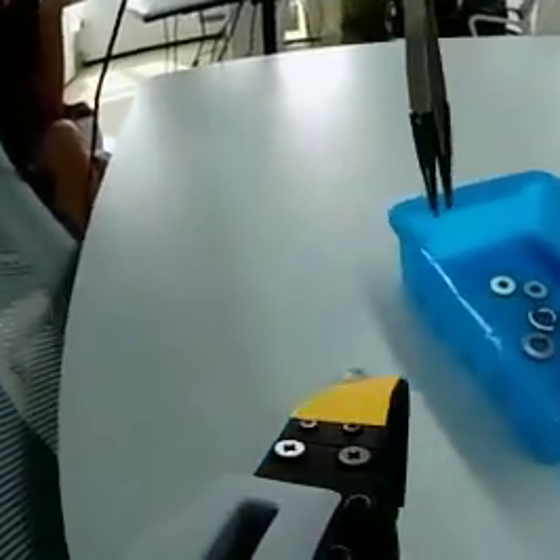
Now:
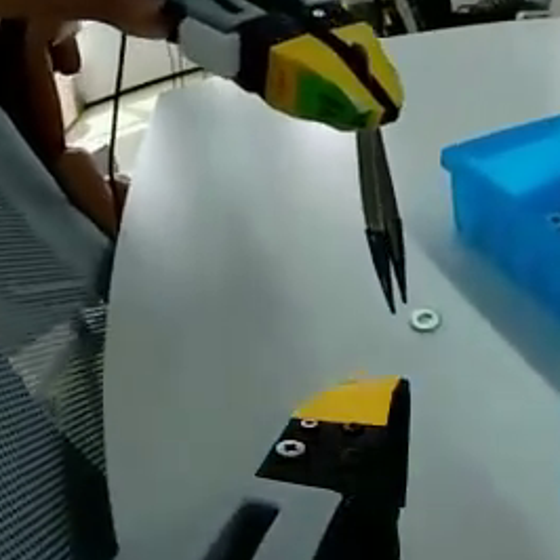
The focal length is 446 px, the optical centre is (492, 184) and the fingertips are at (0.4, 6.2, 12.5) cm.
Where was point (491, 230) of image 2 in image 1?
[431, 295]
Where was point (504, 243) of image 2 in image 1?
[441, 312]
